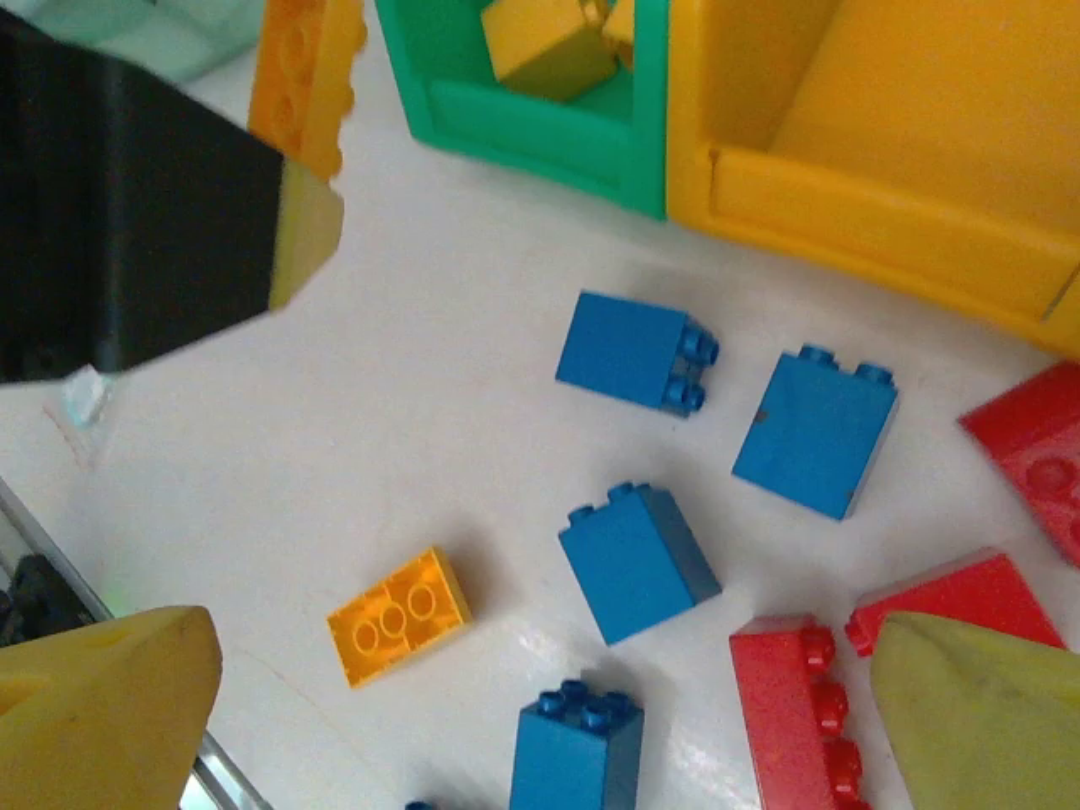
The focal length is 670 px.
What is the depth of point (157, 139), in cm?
12.0
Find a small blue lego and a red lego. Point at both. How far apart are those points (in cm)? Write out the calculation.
Small blue lego: pixel (819, 426), depth ≈ 18.0 cm
Red lego: pixel (807, 768), depth ≈ 17.1 cm
Gap in the image plane ≈ 8.9 cm
Depth gap = 18.0 - 17.1 = 0.9 cm
Total distance = √(gap in the image plane² + depth gap²) = √(8.9² + 0.9²) = 8.9 cm
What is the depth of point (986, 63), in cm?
19.5
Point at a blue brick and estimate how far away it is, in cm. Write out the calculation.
Location: (638, 564)
Edges: (608, 506), (665, 619)
Size in pixels = √((665 - 608)² + (619 - 506)²) = 127 px
Real size ≈ 3.7 cm
Distance from the camera = focal length × real size / size in pixels = 670 × 3.7 / 127 = 19.5 cm
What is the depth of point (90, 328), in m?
0.130
